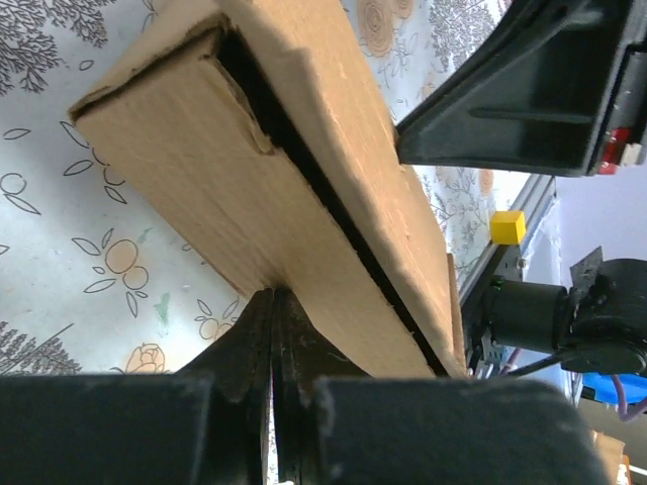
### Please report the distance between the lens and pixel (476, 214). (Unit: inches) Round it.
17 in

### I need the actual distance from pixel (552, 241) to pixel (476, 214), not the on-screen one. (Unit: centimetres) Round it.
30 cm

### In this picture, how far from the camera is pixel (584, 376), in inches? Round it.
37 in

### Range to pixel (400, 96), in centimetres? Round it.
30 cm

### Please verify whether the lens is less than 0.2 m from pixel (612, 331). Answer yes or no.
no

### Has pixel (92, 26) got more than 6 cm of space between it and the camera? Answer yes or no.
yes

